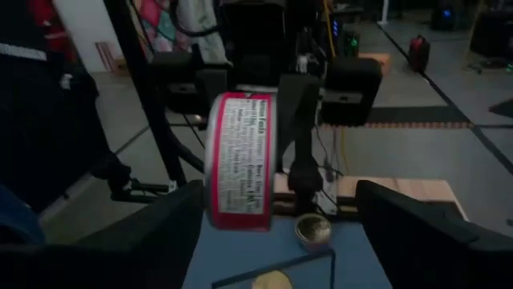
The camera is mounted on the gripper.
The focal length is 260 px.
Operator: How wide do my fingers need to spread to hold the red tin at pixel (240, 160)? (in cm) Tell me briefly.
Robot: The width of the red tin at pixel (240, 160) is 3.0 cm.
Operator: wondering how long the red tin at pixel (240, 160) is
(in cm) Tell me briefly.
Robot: At its longest, the red tin at pixel (240, 160) measures roughly 6.4 cm.
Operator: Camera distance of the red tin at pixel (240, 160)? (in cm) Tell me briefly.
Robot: The red tin at pixel (240, 160) is at a depth of 11.3 cm.
